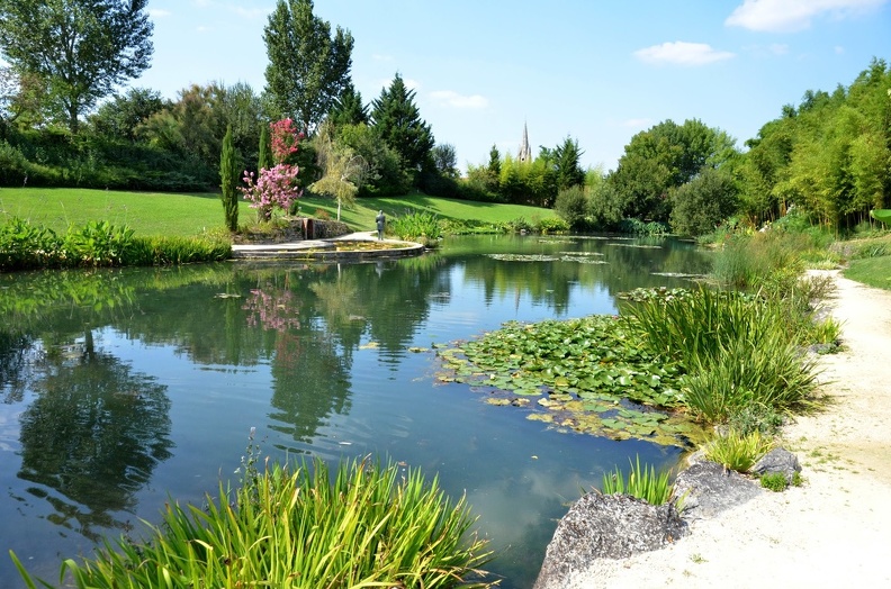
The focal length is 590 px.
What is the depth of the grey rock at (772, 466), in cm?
395.7
